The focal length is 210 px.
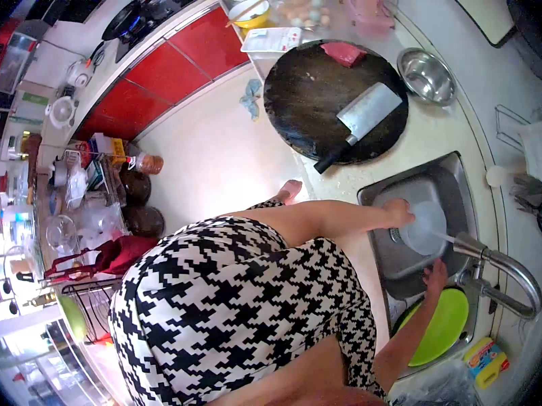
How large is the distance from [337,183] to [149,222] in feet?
4.659

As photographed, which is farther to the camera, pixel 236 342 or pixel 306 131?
pixel 306 131

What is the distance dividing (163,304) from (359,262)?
1.497 feet

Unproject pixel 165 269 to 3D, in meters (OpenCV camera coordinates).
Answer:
(-0.063, 0.040, 0.108)

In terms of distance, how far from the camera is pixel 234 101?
60.34 inches

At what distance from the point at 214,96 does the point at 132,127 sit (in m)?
0.738

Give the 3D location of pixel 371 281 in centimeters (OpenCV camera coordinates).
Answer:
(25.7, 19.7, 45.4)

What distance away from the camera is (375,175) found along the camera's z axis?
0.466 m

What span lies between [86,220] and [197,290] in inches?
48.03

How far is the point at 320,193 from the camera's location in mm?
512

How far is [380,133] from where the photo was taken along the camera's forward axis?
426mm

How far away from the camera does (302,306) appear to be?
15.8cm

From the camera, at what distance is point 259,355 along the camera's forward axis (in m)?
0.114

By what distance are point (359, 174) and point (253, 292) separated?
43.7 cm

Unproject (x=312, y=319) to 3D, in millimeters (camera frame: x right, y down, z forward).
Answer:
(37, 102, 159)

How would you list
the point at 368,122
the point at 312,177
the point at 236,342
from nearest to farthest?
the point at 236,342 → the point at 368,122 → the point at 312,177

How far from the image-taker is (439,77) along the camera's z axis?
358 mm

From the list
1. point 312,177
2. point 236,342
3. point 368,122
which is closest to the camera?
point 236,342

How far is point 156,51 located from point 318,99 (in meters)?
0.982

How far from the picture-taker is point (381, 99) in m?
0.416

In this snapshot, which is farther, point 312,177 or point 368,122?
point 312,177

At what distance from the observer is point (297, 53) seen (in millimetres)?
467
